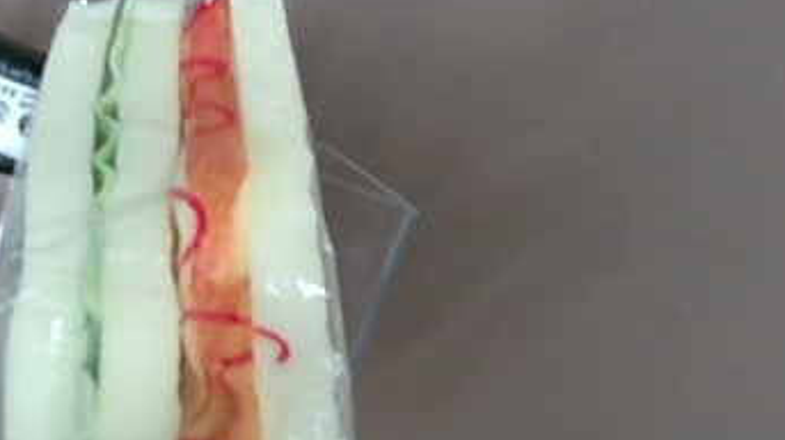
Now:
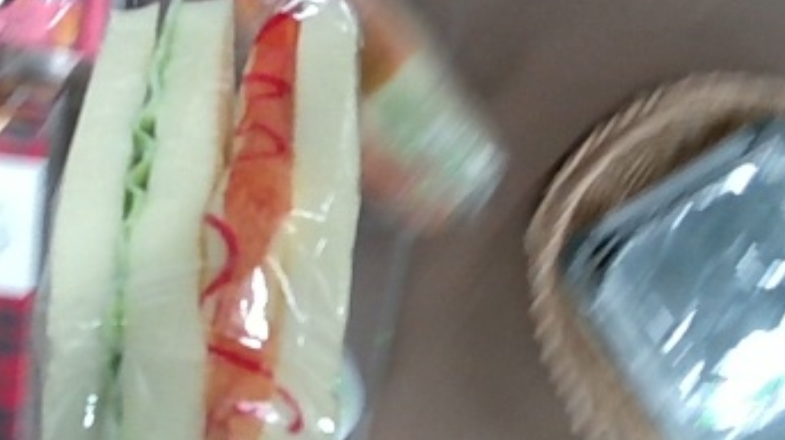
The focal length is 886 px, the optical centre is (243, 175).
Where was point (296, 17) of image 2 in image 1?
moved
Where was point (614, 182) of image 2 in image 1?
out of view
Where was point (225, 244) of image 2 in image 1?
moved
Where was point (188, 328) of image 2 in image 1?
moved
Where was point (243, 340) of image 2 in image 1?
moved
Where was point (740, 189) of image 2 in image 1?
out of view
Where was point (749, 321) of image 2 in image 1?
out of view
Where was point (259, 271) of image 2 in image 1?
moved
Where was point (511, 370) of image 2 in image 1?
out of view
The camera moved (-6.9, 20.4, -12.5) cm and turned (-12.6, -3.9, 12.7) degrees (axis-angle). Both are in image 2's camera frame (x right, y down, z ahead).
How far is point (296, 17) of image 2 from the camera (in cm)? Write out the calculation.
In image 1: it moved, so can't triangulate
Estimated depth ≈ 17.3 cm
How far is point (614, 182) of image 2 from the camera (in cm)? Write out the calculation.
In image 1: out of view, so can't triangulate
Estimated depth ≈ 53.2 cm
